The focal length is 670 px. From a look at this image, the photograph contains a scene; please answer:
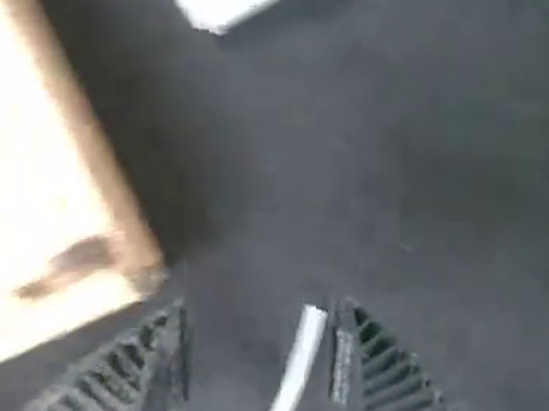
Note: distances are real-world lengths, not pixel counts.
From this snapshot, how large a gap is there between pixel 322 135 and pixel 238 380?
0.079 meters

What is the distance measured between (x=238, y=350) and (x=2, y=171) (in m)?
0.090

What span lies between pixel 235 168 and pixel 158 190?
25mm

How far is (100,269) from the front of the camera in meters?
0.203

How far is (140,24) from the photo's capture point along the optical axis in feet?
0.670

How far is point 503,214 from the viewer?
206 millimetres

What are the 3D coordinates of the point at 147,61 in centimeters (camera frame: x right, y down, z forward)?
(-3.8, -4.3, 20.4)

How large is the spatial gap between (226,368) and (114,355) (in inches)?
3.71

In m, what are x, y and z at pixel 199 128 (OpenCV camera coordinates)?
(-0.023, -0.023, 0.204)

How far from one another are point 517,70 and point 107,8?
124 millimetres

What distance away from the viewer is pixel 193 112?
0.204 metres

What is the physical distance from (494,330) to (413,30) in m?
0.093

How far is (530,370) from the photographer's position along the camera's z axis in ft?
0.676

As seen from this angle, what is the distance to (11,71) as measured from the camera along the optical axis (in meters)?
0.203

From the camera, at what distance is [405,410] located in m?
0.101

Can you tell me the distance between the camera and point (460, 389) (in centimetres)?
20.6

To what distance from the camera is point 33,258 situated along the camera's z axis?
203 millimetres

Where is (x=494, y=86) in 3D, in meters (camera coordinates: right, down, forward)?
(0.065, -0.035, 0.205)
